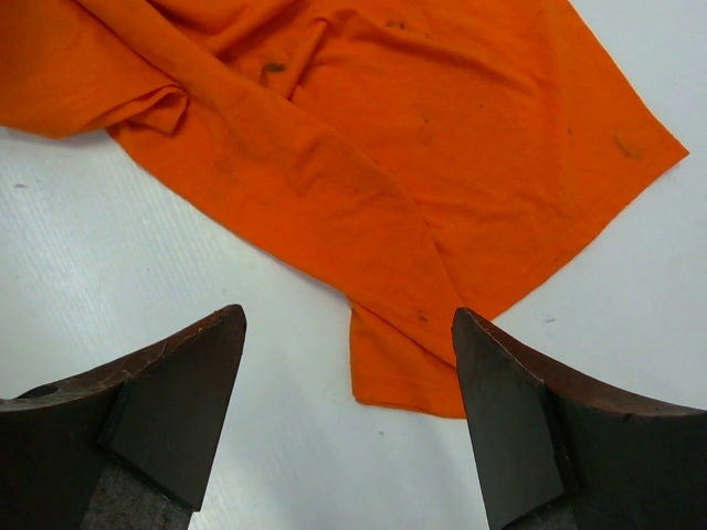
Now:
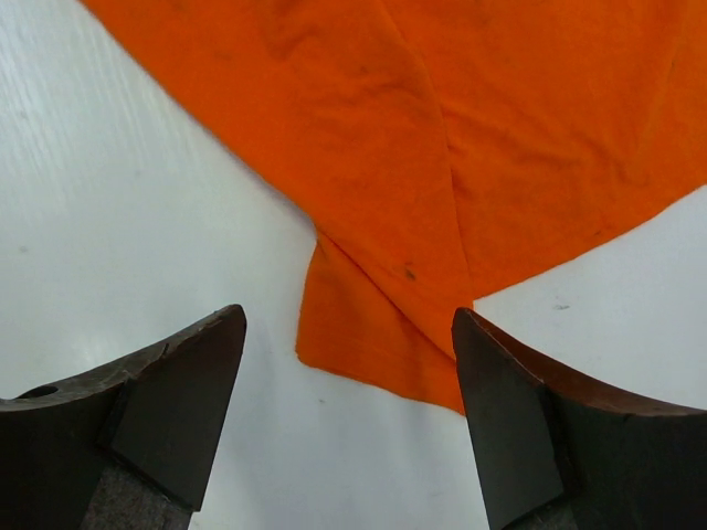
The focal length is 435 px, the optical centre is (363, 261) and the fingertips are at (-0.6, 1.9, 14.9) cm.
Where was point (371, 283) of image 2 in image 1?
[397, 330]
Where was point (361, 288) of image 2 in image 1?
[391, 336]
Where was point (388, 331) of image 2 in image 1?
[419, 365]
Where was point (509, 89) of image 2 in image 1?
[459, 177]
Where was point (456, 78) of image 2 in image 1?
[420, 179]
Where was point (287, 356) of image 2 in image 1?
[348, 401]
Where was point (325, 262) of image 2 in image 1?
[360, 322]
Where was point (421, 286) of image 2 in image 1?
[433, 325]
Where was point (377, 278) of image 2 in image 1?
[400, 326]
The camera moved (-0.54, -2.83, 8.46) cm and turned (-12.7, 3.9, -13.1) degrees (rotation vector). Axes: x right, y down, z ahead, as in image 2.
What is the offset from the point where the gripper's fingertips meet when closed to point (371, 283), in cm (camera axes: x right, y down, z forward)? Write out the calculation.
Same point in image 1: (397, 330)
Lens distortion: small
Without the rotation = (397, 330) rotated by (12.7, -3.9, 13.1) degrees = (362, 236)
Parallax in y = 236 - 283 = -47 px
Pixels from centre = 236 - 261 = -25 px
Depth = (focal length * move down - pixels from centre * move ahead) / parallax = (435 * (-2.83) - (-25) * 8.46) / (-47) = (-1231.05 - (-211.5)) / (-47) = -1019.55 / (-47) = 21.7 cm
Right of the camera = (x - centre x) * depth / focal length = (371 - 363) * 21.7 / 435 = 0.4 cm
Down from the camera = (y - centre y) * depth / focal length = (283 - 261) * 21.7 / 435 = 1.1 cm
From the fingertips = (right, down, depth) - fingertips = (0.4, 1.1, 21.7) - (-0.6, 1.9, 14.9) = (1.0, -0.8, 6.8) cm
Would closing now pinch that exact spot? no
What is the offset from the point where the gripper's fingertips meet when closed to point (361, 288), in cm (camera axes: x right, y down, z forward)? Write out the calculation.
Same point in image 1: (391, 336)
Lens distortion: small
Without the rotation = (391, 336) rotated by (12.7, -3.9, 13.1) degrees = (355, 241)
Parallax in y = 241 - 288 = -47 px
Pixels from centre = 241 - 261 = -20 px
Depth = (focal length * move down - pixels from centre * move ahead) / parallax = (435 * (-2.83) - (-20) * 8.46) / (-47) = (-1231.05 - (-169.2)) / (-47) = -1061.85 / (-47) = 22.6 cm
Right of the camera = (x - centre x) * depth / focal length = (361 - 363) * 22.6 / 435 = -0.1 cm
Down from the camera = (y - centre y) * depth / focal length = (288 - 261) * 22.6 / 435 = 1.4 cm
From the fingertips = (right, down, depth) - fingertips = (-0.1, 1.4, 22.6) - (-0.6, 1.9, 14.9) = (0.5, -0.5, 7.7) cm
Would closing now pinch that exact spot? no
